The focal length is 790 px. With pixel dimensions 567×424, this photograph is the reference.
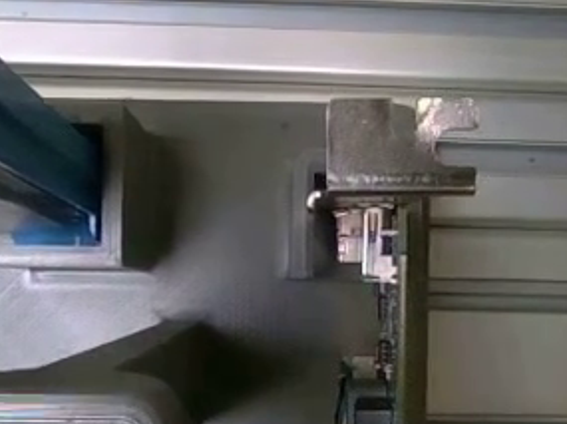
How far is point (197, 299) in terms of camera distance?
8.57 inches

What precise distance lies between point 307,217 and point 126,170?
44 millimetres

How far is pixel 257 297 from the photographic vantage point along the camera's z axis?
0.218 meters

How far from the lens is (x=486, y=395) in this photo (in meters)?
0.224

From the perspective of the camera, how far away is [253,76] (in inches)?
9.06

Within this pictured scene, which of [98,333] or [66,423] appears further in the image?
[98,333]

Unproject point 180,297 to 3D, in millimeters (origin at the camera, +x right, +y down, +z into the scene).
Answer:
(-29, 24, 218)

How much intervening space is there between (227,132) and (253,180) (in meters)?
0.015

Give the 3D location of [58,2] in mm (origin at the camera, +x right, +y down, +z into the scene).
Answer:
(-64, -59, 232)

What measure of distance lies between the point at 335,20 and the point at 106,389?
0.562ft

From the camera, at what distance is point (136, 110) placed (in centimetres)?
22.5

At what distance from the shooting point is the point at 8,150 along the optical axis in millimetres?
131

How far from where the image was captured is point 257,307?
21.8 cm

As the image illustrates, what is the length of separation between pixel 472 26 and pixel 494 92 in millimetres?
20

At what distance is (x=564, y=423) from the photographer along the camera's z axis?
0.732 feet

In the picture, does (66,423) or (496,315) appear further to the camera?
(496,315)

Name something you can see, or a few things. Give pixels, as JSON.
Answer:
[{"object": "gpu", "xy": [390, 357]}]
